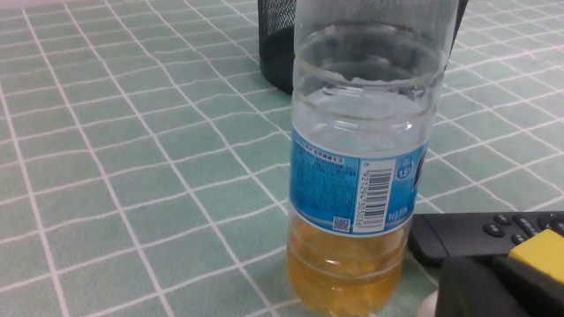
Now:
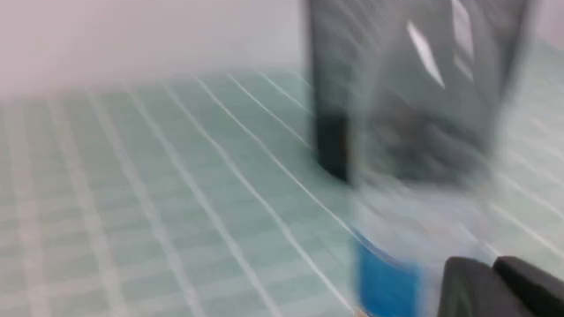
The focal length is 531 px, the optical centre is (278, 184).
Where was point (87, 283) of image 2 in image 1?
[18, 208]
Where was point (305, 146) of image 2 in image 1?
[256, 63]
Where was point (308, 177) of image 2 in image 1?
[256, 94]
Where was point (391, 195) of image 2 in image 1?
[334, 96]
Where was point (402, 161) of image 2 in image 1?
[345, 56]
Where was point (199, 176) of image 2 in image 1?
[138, 95]
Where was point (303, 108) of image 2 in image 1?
[250, 22]
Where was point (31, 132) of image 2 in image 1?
out of view
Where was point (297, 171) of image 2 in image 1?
[245, 89]
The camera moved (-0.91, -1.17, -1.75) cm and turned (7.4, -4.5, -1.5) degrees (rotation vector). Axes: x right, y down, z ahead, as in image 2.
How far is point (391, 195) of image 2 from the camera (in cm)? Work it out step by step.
In image 1: (334, 96)
Lens distortion: small
With the camera's turn undone = (334, 96) rotated by (-7.4, 4.5, 1.5) degrees = (377, 167)
Disparity in y = 167 - 195 = -28 px
Pixels from centre = 167 - 184 = -17 px
Depth = (focal length × move down - pixels from centre × move ahead) / disparity = (531 × (-1.17) - (-17) × (-1.75)) / (-28) = (-621.27 - 29.75) / (-28) = -651.02 / (-28) = 23.3 cm
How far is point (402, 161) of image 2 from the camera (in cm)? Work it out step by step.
In image 1: (345, 56)
Lens distortion: small
With the camera's turn undone = (345, 56) rotated by (-7.4, 4.5, 1.5) degrees = (388, 128)
Disparity in y = 128 - 161 = -33 px
Pixels from centre = 128 - 184 = -56 px
Depth = (focal length × move down - pixels from centre × move ahead) / disparity = (531 × (-1.17) - (-56) × (-1.75)) / (-33) = (-621.27 - 98) / (-33) = -719.27 / (-33) = 21.8 cm
